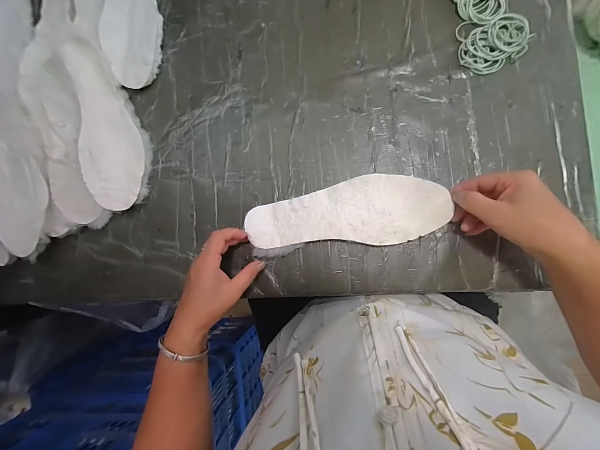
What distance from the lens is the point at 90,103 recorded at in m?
0.415

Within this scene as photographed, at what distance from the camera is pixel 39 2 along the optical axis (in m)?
0.486

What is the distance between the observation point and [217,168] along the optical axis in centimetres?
40.6

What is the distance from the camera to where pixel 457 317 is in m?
0.318

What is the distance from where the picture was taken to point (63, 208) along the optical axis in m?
0.396

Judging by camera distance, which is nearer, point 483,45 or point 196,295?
point 196,295

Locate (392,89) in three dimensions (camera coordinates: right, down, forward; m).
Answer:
(0.131, -0.192, 0.366)

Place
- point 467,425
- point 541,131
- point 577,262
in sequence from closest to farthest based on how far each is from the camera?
1. point 467,425
2. point 577,262
3. point 541,131

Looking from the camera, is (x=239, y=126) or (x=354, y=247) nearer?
(x=354, y=247)

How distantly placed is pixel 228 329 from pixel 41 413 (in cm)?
53.7

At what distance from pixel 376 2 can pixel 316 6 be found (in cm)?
8.9

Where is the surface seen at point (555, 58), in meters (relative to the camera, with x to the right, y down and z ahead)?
(0.321, -0.209, 0.323)

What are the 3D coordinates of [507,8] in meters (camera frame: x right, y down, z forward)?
(0.271, -0.283, 0.337)

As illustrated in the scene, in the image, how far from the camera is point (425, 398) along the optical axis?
7.57 inches

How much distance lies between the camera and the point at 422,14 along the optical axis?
362 millimetres

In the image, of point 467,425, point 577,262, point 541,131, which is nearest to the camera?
point 467,425

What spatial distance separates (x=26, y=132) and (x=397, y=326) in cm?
59.5

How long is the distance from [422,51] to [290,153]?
230 millimetres

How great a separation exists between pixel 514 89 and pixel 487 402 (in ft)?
1.211

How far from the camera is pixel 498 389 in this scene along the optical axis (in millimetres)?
177

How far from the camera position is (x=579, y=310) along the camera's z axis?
253 mm

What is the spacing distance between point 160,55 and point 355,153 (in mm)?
365

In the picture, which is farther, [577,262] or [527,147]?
[527,147]
